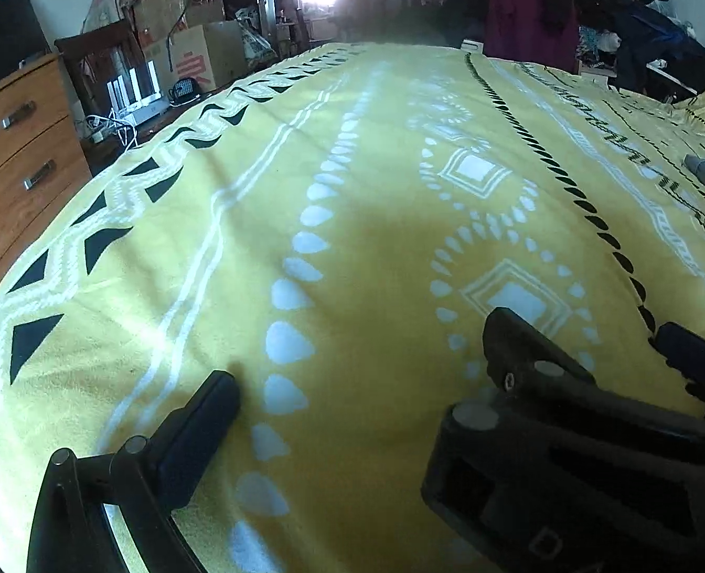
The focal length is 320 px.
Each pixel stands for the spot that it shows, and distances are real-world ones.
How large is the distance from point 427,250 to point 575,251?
0.082 meters

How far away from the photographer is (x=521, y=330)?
8.8cm

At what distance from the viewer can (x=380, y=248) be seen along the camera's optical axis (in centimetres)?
14.5

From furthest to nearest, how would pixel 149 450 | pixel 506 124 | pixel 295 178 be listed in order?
pixel 506 124 > pixel 295 178 > pixel 149 450

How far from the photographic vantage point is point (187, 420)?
0.255ft

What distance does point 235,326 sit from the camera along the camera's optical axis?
120 mm

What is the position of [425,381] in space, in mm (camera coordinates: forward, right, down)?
(103, 24, 32)

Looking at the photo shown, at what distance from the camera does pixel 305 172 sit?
0.656 ft

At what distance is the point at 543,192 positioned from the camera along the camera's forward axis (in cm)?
16.5

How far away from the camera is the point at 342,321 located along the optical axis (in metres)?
0.119

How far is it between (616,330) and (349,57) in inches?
31.14

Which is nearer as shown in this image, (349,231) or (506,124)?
(349,231)

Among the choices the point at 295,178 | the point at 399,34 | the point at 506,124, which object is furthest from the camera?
the point at 399,34

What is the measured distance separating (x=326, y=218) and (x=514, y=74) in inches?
28.63

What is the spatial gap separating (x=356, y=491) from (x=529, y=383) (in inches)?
2.27

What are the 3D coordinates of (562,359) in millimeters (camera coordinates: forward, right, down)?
(71, 55, 19)

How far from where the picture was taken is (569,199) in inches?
7.21

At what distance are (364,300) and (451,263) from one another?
44 mm

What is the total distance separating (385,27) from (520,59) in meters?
0.831

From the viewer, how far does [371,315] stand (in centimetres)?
12.1

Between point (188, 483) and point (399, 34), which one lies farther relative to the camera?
point (399, 34)

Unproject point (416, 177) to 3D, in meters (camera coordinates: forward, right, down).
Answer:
(0.190, 0.039, -0.068)

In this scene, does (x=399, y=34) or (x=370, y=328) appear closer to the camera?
(x=370, y=328)
